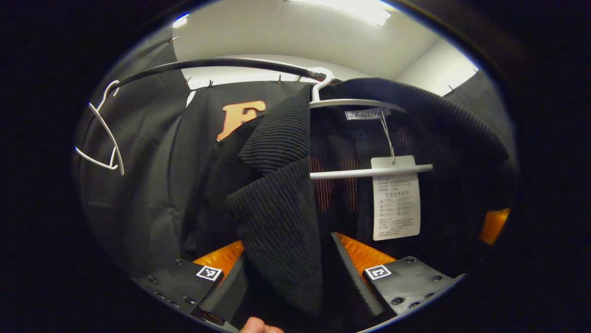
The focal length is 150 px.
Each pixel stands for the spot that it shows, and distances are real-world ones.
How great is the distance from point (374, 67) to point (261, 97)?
2.017 metres

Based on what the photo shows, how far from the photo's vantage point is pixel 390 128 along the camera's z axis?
0.465ft

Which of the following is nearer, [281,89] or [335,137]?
[335,137]

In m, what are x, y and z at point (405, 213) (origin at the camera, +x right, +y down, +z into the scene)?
(0.113, 0.052, 0.114)

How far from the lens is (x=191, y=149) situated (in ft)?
2.543

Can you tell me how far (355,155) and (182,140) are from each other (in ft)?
3.429

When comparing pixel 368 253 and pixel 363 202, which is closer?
pixel 368 253

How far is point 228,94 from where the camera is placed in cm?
93.0

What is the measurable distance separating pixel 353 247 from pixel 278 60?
2.301m

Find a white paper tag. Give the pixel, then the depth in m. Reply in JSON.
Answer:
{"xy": [396, 199], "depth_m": 0.121}

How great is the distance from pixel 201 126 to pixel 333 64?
210.9 cm

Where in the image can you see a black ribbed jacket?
(277,217)

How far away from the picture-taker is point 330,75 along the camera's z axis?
18.5 cm

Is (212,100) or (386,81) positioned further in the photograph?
(212,100)

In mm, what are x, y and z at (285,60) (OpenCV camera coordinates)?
(-145, -1725, 1544)

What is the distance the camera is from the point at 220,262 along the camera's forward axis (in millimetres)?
75

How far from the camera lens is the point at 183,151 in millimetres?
751

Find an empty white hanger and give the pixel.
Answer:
(104, 138)

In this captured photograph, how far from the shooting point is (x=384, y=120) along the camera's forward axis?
144 mm

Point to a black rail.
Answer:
[221, 62]

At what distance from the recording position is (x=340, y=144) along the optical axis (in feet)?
0.532
